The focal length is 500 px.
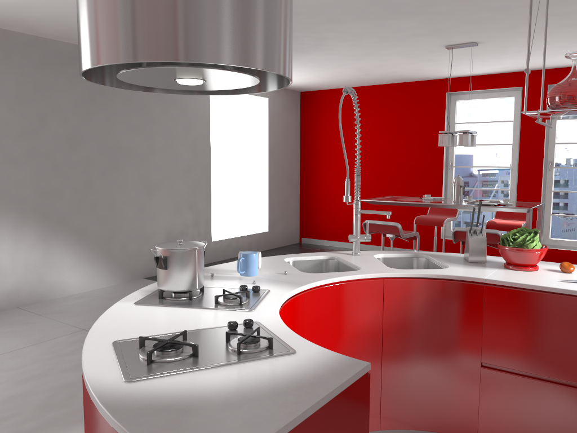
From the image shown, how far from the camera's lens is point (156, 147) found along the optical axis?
6075 millimetres

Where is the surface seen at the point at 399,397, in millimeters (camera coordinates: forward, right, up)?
(2444, 542, -886)

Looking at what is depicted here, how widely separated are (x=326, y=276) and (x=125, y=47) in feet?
4.53

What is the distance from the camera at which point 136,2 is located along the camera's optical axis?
125cm

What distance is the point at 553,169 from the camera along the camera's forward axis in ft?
21.4

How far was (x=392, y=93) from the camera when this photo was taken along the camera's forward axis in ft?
24.9

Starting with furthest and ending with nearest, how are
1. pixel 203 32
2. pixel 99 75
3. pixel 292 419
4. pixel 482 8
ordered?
pixel 482 8 → pixel 99 75 → pixel 203 32 → pixel 292 419

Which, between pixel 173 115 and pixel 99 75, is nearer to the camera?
pixel 99 75

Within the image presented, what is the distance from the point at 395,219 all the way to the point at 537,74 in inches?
108

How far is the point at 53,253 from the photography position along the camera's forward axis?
5.09 meters

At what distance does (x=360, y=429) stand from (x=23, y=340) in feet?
11.5

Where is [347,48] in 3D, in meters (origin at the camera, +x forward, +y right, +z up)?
(5.29, 0.63, 1.77)

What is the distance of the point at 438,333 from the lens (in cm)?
239

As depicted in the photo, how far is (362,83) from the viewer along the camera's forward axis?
25.0 feet

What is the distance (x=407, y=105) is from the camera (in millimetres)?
7466

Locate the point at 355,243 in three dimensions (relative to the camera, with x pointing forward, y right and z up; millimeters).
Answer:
(2814, 379, -154)

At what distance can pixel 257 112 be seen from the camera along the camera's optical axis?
26.1 feet

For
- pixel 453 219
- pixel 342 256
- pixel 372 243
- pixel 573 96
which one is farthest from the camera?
pixel 372 243

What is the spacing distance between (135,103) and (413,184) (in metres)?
4.12

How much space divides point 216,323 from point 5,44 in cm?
424

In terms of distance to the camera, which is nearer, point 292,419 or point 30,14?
point 292,419

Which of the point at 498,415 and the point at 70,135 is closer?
the point at 498,415

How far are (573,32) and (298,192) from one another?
4919mm
